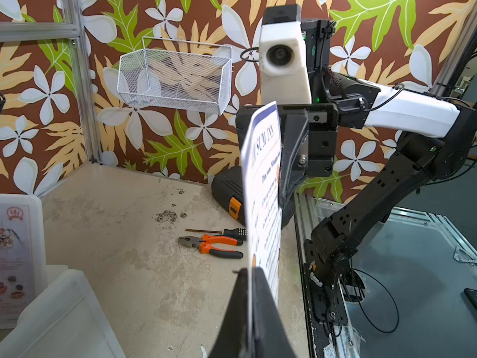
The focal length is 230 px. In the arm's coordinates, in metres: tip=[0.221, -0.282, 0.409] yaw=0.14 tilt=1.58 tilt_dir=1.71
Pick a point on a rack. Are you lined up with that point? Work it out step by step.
Rack: at (67, 306)
Spot straight below the gripper: (252, 280)
Gap right in the picture ≈ -0.181 m
Gap up in the picture ≈ 0.099 m, after correcting for the viewing angle (in raw pixels, the point is below the landing spot)
Picture right, in the arm's axes = (cos(yaw), sin(yaw)) = (cos(0.14), sin(0.14)) = (0.990, 0.140)
Picture up, in the arm's axes = (-sin(yaw), cos(yaw)) = (-0.140, 0.990)
Move = gap right × picture right + gap up × picture up = -0.181 × (0.990, 0.140) + 0.099 × (-0.140, 0.990) = (-0.193, 0.073) m
Goal = tip + move = (0.221, -0.282) + (-0.193, 0.073) = (0.028, -0.209) m
Length of the move = √((-0.193)² + 0.073²) = 0.206 m
Lined up (within 0.02 m)? 0.206 ≥ 0.02, so no
